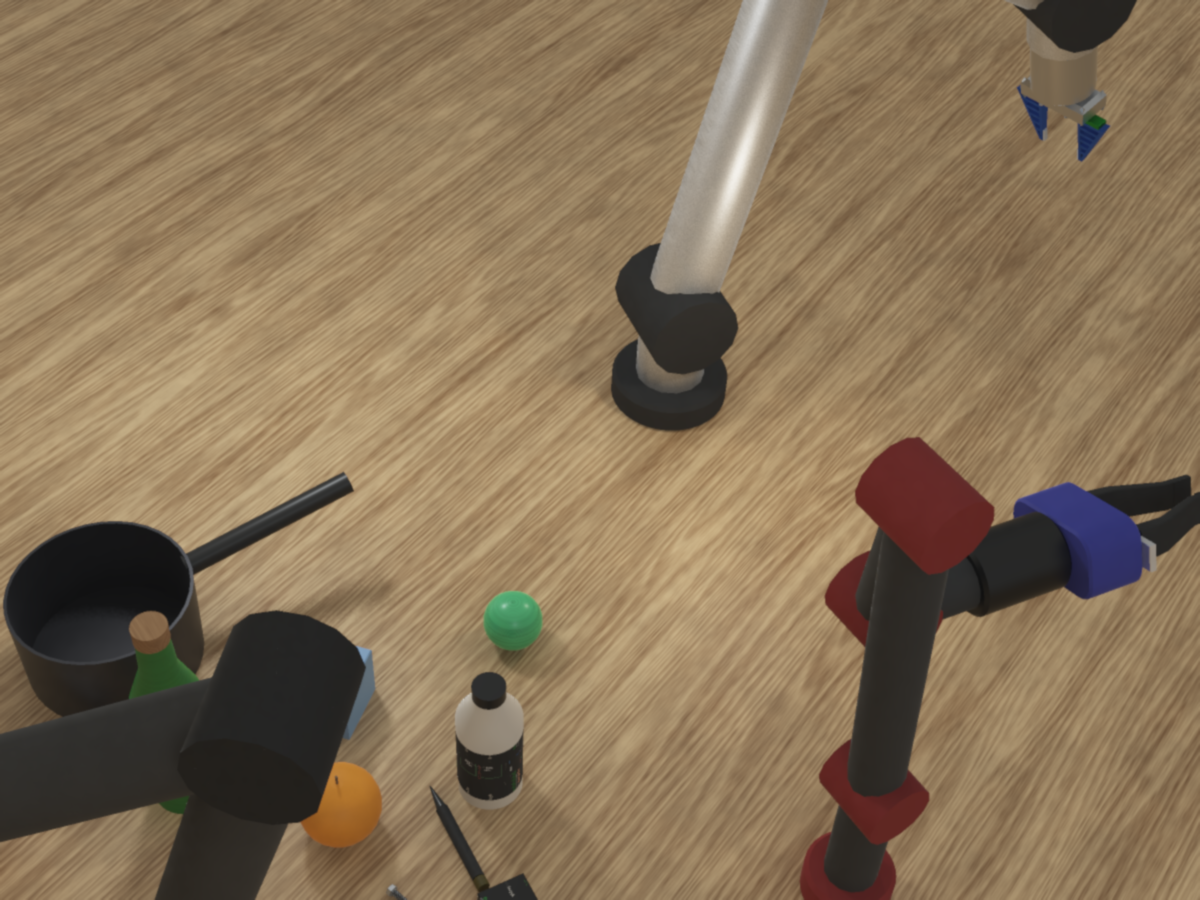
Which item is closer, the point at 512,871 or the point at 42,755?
the point at 42,755

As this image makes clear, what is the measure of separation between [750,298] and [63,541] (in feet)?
2.787

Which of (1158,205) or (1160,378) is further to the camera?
(1158,205)

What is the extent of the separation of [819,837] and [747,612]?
27.8 centimetres

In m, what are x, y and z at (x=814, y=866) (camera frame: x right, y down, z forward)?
(0.184, 0.356, 1.420)

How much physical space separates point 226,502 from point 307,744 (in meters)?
0.936

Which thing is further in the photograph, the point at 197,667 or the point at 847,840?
the point at 197,667

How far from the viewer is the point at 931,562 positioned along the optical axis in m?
1.046

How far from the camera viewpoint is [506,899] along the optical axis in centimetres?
138.3

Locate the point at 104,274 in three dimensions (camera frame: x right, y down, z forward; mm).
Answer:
(-590, -209, 1974)

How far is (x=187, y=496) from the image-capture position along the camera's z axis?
1.733 m

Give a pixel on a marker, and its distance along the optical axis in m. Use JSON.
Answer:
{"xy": [460, 843], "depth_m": 1.448}

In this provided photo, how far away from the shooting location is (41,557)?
5.123 ft

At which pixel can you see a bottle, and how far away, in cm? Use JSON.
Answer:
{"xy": [489, 744], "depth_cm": 141.4}

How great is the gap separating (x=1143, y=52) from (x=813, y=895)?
151.0 cm

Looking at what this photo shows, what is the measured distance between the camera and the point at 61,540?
61.80 inches

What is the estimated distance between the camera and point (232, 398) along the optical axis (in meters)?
1.837

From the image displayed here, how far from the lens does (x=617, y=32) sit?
7.838ft

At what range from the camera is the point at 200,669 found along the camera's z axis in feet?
5.184
